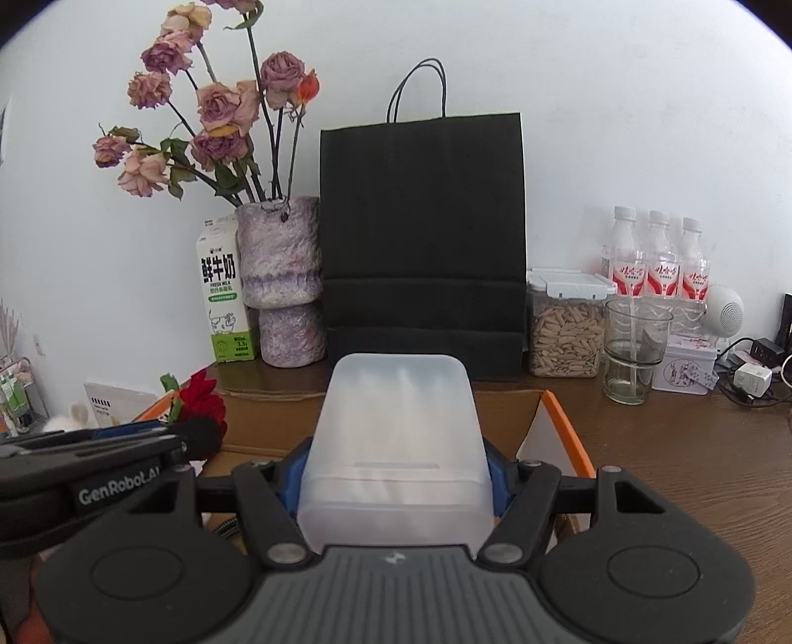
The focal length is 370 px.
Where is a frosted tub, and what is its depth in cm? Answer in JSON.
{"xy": [396, 446], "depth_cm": 11.2}
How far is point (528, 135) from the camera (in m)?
0.430
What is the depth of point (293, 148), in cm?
44.8
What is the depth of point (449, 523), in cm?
9.4
